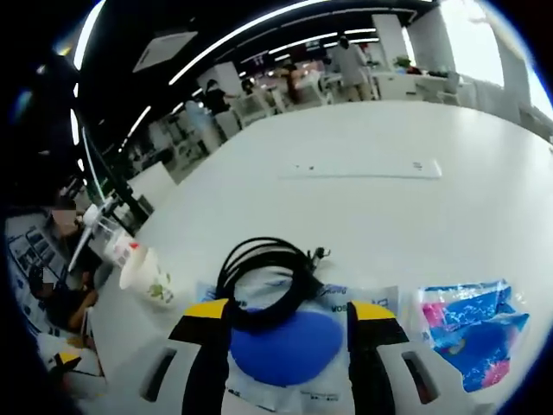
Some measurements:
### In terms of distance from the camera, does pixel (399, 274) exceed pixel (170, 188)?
No

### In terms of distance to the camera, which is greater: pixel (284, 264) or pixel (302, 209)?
Pixel (302, 209)

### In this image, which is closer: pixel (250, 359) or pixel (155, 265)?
Pixel (250, 359)

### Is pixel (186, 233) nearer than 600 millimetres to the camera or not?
Yes

